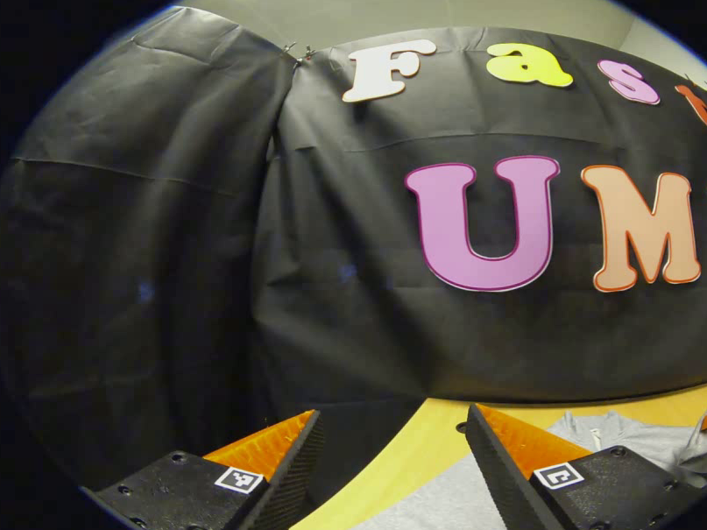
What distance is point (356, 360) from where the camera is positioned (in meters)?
0.635

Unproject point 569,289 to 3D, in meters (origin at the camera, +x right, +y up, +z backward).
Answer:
(0.432, -0.048, -0.442)

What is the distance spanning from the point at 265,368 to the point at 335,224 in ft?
1.424

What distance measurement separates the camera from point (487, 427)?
0.094m

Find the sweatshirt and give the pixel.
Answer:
(401, 528)

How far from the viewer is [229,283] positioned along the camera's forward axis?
0.570 metres

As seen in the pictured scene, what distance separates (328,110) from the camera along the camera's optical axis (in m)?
0.672

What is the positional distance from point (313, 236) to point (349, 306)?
8.00 inches

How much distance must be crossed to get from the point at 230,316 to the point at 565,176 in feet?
2.614

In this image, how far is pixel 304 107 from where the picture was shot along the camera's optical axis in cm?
69.1

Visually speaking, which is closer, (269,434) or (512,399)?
(269,434)

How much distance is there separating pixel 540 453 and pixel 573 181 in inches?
23.76

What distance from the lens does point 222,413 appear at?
1.598 feet

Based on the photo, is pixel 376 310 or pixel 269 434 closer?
pixel 269 434

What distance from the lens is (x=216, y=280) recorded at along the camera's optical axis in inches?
21.07

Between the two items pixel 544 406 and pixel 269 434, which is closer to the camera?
pixel 269 434

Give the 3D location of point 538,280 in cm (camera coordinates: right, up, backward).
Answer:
(36.8, -2.9, -47.3)

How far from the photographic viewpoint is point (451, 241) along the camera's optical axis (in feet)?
1.828
